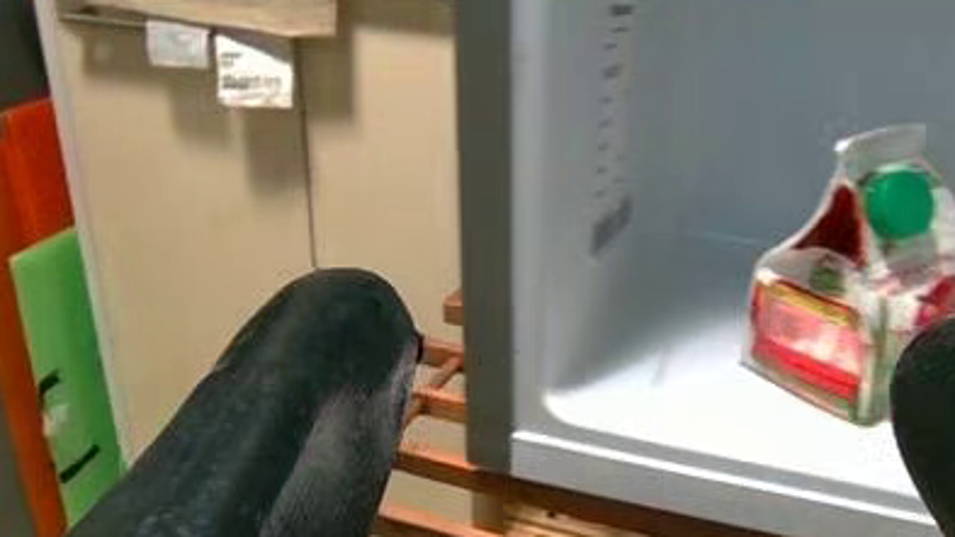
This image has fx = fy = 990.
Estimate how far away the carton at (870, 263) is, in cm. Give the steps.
Physical size ≈ 11.2 cm
Opposite edges: (789, 390), (933, 168)
Size in pixels = √((933 − 789)² + (390 − 168)²) = 265 px
Distance = focal length × physical size / size in pixels = 990 × 11.2 / 265 = 41.8 cm
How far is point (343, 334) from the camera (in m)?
0.089
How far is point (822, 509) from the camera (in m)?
0.385
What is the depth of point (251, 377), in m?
0.075
